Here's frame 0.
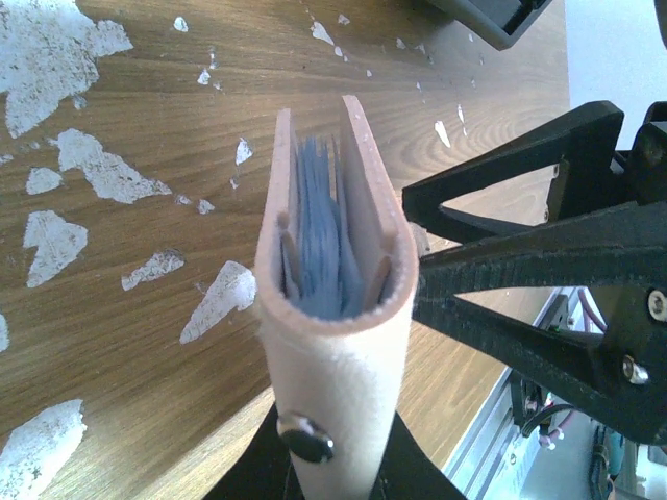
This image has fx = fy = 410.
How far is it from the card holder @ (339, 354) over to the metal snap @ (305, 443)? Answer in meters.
approx. 0.017 meters
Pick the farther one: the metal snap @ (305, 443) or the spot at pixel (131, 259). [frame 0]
the spot at pixel (131, 259)
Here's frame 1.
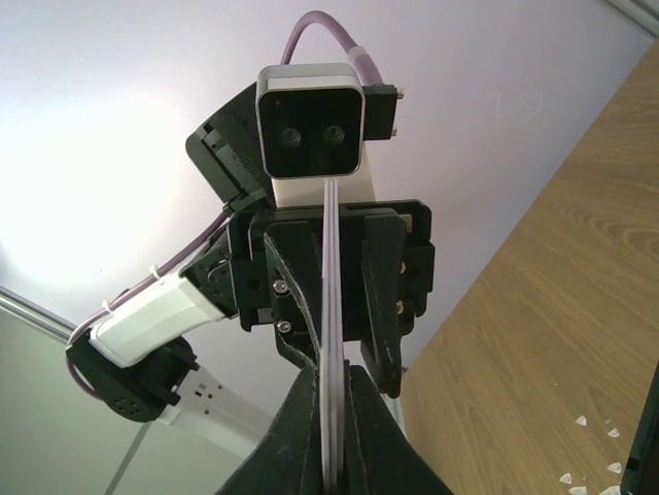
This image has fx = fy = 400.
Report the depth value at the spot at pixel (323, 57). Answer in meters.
approx. 0.654 meters
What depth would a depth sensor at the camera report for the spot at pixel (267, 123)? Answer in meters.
approx. 0.163 meters
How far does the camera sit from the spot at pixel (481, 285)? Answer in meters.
approx. 0.667 meters
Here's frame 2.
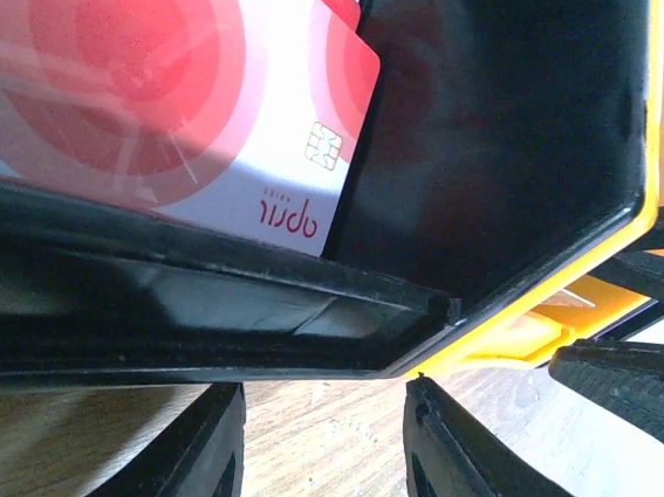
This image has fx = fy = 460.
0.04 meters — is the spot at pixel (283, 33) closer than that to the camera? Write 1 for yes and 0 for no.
0
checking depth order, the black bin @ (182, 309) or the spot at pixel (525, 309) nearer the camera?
the black bin @ (182, 309)
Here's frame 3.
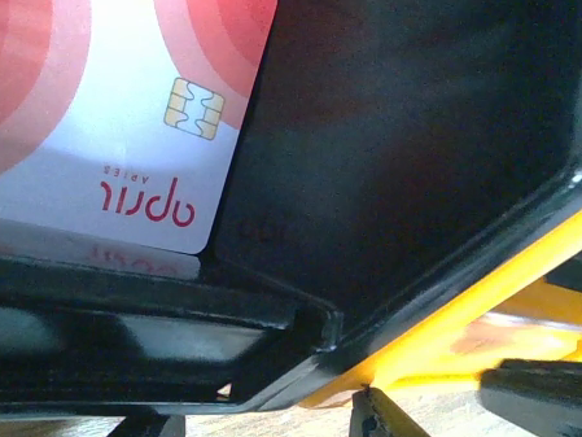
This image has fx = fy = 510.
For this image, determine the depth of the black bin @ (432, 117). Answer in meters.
approx. 0.073 meters
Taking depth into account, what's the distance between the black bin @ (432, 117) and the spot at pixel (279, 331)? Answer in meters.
approx. 0.038 meters
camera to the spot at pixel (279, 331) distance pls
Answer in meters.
approx. 0.074 meters
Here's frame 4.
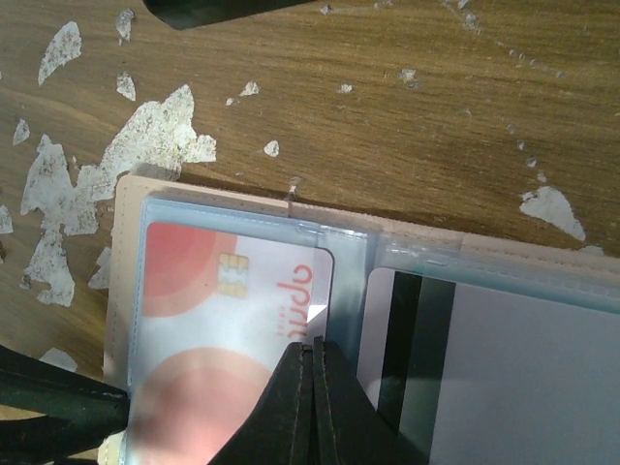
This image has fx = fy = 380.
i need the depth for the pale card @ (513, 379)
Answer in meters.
approx. 0.072 meters
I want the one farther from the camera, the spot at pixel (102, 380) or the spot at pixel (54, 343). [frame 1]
the spot at pixel (54, 343)
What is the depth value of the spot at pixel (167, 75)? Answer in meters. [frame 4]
approx. 0.116 meters
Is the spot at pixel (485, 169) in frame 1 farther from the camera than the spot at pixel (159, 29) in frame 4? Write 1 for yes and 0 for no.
1
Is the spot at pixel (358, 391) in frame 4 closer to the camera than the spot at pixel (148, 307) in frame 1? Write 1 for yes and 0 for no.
1
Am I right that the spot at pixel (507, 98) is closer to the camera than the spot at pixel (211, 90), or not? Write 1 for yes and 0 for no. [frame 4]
1
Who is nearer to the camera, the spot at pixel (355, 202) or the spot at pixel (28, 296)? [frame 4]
the spot at pixel (355, 202)
